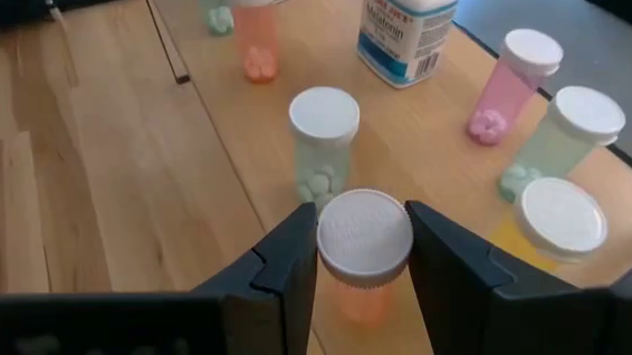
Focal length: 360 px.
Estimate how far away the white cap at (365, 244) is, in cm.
9.6
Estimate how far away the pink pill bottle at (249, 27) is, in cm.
20.2
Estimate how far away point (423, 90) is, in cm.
23.6
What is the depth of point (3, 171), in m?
0.35
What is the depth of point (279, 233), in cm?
8.2
